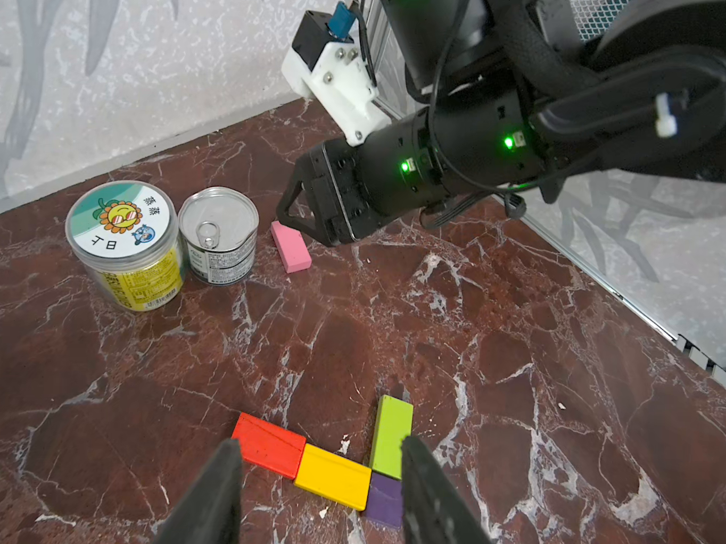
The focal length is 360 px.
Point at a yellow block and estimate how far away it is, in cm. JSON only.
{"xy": [329, 475], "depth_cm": 29.3}
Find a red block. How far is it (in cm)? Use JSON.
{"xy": [272, 446], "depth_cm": 29.6}
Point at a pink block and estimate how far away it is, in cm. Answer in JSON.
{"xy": [290, 244], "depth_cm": 40.9}
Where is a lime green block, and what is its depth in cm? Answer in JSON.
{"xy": [393, 426], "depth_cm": 32.4}
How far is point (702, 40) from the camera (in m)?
0.123
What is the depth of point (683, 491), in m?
0.358
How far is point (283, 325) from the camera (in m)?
0.372
